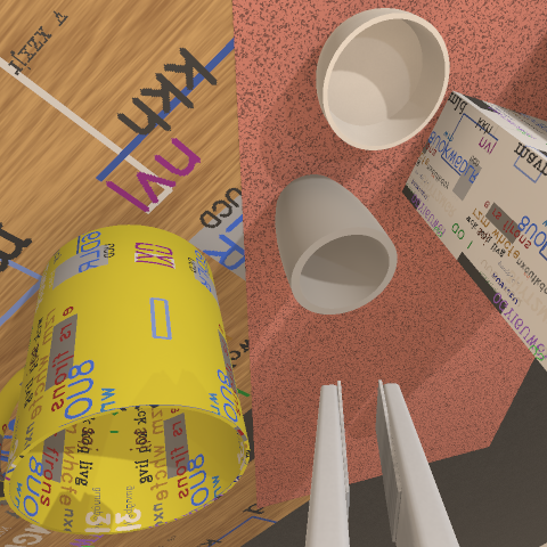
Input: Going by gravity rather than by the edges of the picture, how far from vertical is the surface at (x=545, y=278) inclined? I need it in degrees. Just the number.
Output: 0
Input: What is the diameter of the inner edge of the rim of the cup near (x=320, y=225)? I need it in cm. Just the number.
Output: 4.6
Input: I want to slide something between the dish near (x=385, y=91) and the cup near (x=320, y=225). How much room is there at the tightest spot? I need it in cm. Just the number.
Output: 2.3
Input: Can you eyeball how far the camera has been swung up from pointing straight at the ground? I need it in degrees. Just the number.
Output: 42
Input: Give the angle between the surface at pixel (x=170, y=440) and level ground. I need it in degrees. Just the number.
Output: 90
